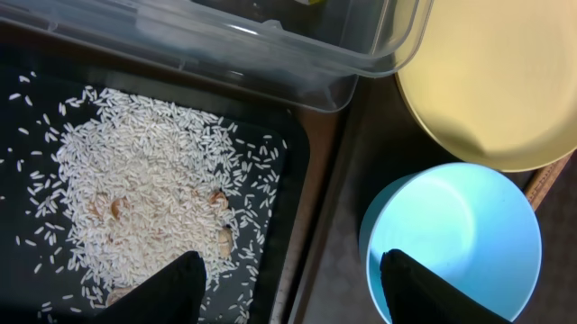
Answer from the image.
Q: Should the end effector go left or right so it's aligned with the black tray near (29,289)?
A: left
Q: How far do I shift left or right to line up with the light-blue bowl near (452,214), in cm?
A: right: 12.6 centimeters
Q: From the end effector's own viewpoint, up or down to point at the black tray near (29,289)?
A: down
Q: Tell me how much farther the gripper must advance to line up with the light-blue bowl near (452,214). [cm]
A: approx. 11.5 centimeters
Q: Range to the black tray near (29,289), in cm?
A: approx. 19.4 centimeters
